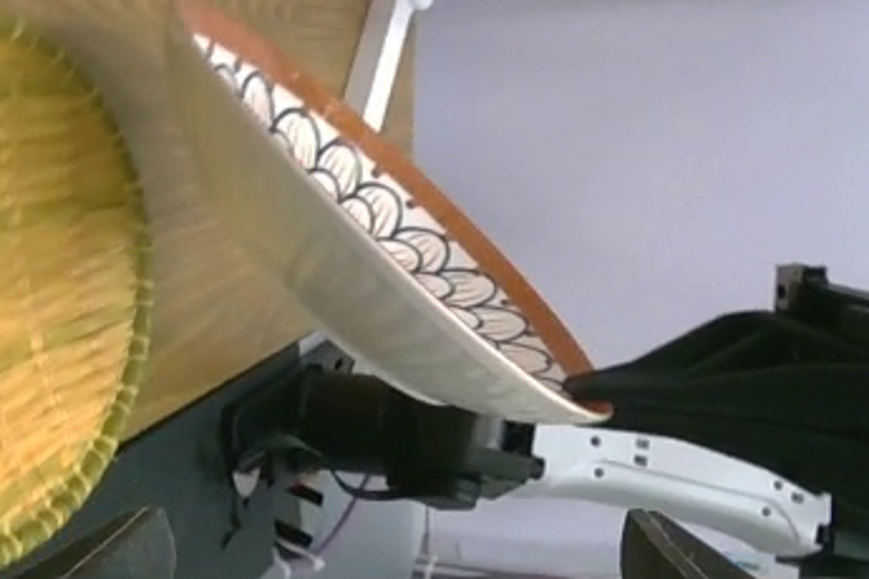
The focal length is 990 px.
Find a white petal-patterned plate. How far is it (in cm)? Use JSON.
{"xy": [406, 285], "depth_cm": 25.8}
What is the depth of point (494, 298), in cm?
41.3
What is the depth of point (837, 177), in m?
0.796
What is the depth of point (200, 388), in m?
0.499
